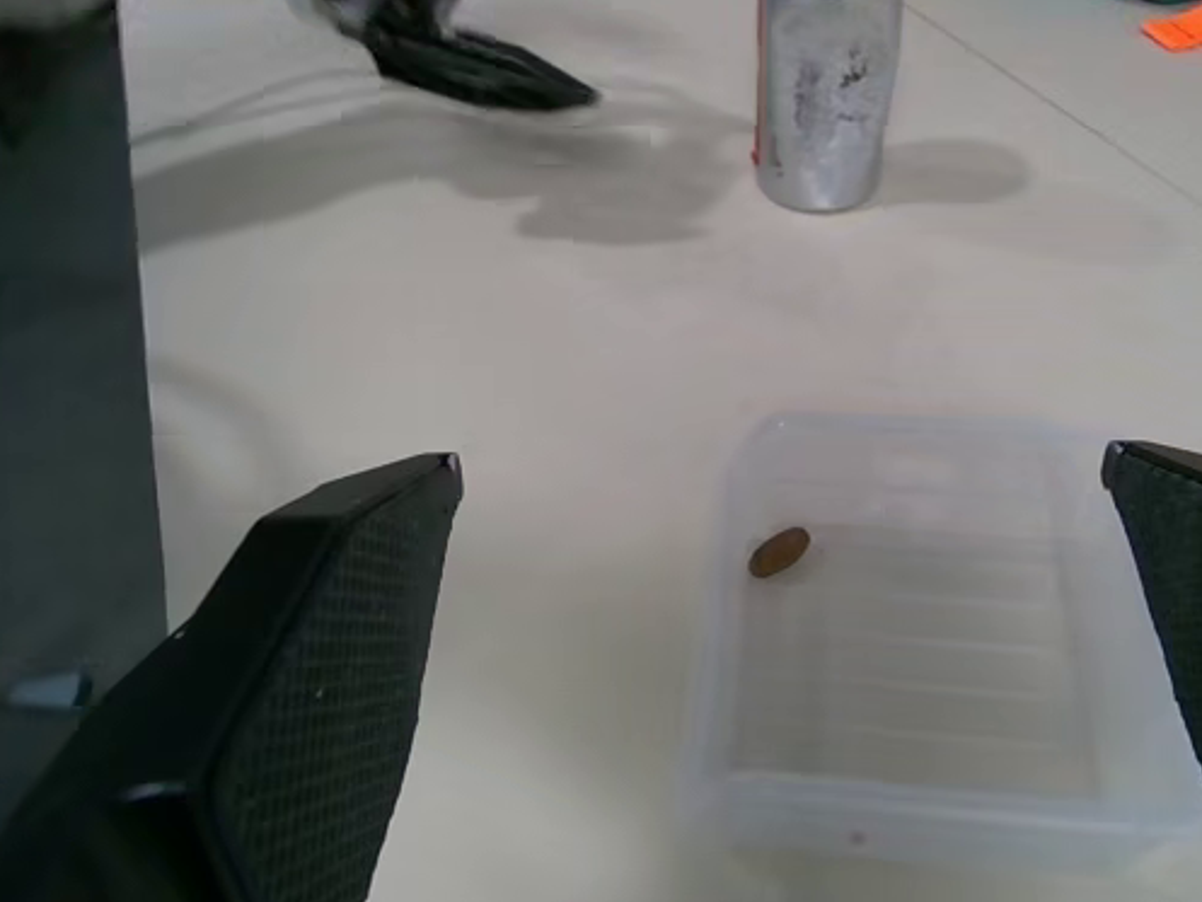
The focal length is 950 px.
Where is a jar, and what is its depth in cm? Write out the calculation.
Position in the image: (825, 51)
Edge pixels: (758, 49), (898, 52)
Apparent span = sqrt((898 - 758)**2 + (52 - 49)**2) = 140 px
Real span ~ 5.1 cm
Depth = focal length * real span / apparent span = 950 * 5.1 / 140 = 34.6 cm
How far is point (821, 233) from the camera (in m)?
0.36
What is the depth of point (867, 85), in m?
0.35
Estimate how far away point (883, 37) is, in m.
0.34
